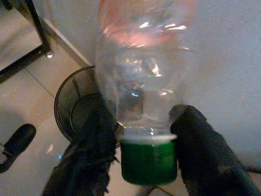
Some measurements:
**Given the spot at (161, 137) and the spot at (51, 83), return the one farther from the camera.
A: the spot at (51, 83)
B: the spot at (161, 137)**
A

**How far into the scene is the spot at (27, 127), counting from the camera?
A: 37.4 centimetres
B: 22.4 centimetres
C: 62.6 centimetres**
C

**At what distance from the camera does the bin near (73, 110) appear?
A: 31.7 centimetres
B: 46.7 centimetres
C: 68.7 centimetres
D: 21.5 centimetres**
C

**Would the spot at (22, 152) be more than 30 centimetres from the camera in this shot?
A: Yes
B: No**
A

